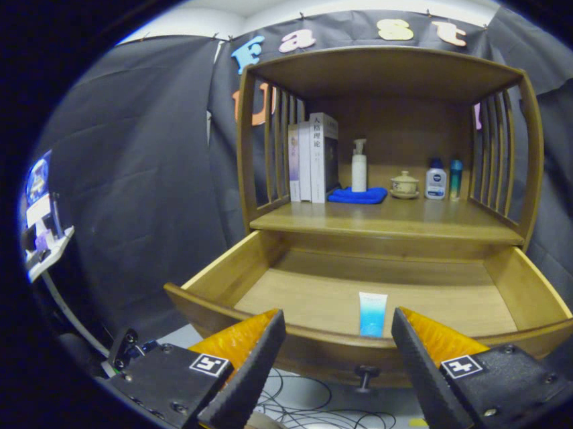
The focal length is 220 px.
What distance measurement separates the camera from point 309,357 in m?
0.159

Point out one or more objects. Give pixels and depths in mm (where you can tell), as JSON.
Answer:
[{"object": "blue tube", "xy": [373, 314]}, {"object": "small lidded cup", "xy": [404, 184], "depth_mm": 518}, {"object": "cloth", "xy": [358, 195], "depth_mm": 541}, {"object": "countertop", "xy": [378, 219], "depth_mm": 387}]

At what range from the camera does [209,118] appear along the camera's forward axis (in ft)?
3.556

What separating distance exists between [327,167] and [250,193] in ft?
0.751

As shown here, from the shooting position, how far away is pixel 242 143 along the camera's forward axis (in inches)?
15.10

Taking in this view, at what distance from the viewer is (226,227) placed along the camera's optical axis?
1.261 metres

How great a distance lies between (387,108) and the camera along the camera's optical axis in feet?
1.705

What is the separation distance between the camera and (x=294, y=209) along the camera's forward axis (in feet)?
1.678

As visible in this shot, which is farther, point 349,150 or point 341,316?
point 349,150

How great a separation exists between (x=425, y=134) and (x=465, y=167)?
0.170 m

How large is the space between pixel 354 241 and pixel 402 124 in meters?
0.426

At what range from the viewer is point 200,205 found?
112.7cm

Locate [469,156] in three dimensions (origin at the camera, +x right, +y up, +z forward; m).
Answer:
(0.516, 0.214, 0.441)

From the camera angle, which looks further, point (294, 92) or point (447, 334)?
point (294, 92)

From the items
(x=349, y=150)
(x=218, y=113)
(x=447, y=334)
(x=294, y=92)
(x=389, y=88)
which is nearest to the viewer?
(x=447, y=334)

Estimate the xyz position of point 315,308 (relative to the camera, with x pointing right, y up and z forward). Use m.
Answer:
(0.040, -0.171, 0.313)

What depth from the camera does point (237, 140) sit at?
15.11 inches

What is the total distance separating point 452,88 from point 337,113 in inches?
14.06
